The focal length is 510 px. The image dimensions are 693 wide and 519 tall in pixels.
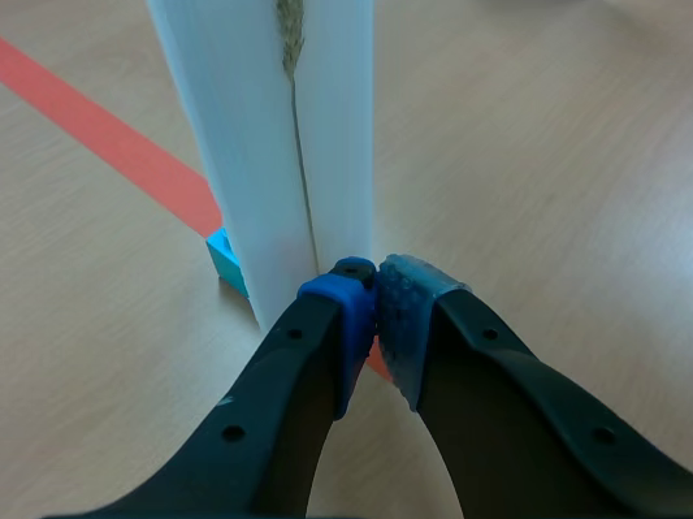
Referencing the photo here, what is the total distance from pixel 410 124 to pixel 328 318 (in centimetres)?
15.0

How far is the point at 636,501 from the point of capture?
56 mm

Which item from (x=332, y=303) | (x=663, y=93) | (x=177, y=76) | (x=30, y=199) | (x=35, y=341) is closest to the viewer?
(x=177, y=76)

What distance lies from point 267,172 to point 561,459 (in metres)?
0.07

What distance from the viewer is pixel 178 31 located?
0.07 m

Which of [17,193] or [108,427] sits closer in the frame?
[108,427]

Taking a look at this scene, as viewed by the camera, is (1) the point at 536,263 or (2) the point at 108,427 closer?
(2) the point at 108,427

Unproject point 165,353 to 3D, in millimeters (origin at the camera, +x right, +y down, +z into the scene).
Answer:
(-58, 30, 163)

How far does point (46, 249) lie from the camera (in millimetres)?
187

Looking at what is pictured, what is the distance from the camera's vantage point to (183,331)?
16.7cm

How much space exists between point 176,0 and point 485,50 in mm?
219

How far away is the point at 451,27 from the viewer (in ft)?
0.88

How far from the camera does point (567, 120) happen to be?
8.85 inches

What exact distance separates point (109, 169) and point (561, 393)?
0.643 ft

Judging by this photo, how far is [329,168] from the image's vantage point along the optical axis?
4.56 inches

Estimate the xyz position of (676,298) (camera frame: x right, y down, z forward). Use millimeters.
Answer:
(111, 13, 173)

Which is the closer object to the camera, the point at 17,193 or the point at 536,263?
the point at 536,263

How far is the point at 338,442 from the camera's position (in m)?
0.14

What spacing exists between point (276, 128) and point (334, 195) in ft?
0.10

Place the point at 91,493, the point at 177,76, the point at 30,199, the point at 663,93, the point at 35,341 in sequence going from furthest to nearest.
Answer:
1. the point at 663,93
2. the point at 30,199
3. the point at 35,341
4. the point at 91,493
5. the point at 177,76

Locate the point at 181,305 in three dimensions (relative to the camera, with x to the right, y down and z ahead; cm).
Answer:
(-5.6, 1.5, 17.2)

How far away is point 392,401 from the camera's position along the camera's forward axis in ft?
0.50

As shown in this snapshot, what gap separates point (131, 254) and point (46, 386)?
5.3cm
